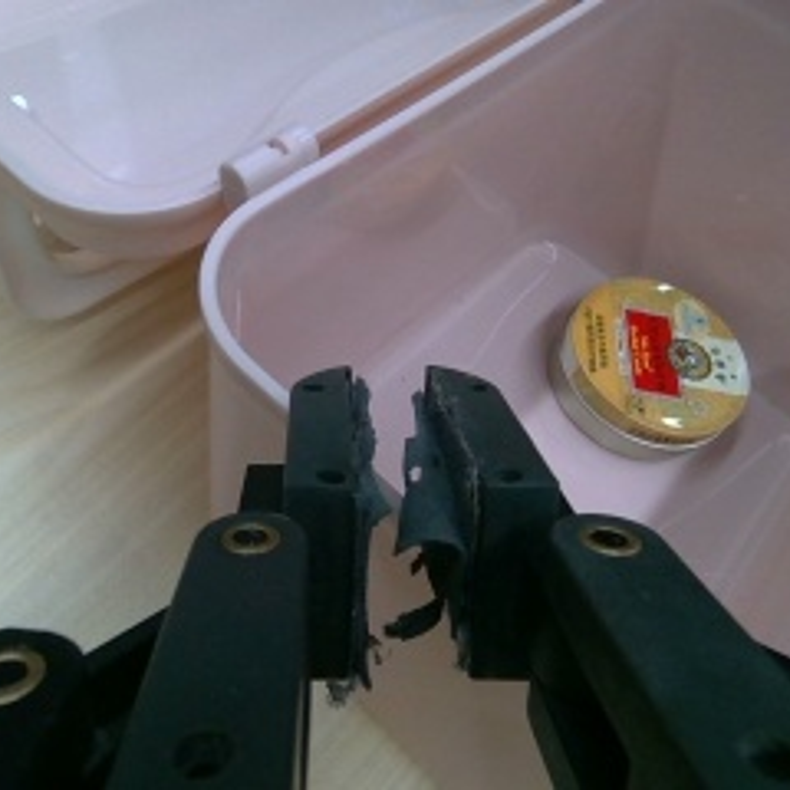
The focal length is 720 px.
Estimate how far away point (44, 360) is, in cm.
25.4
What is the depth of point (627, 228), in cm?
29.3
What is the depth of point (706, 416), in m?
0.255
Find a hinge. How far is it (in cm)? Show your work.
Pixel: (268, 159)
Opposite edges: (221, 190), (315, 135)
Size in the image = √((315 − 221)² + (190 − 135)²) = 109 px
Physical size ≈ 2.2 cm
Distance = focal length × physical size / size in the image = 720 × 2.2 / 109 = 14.5 cm
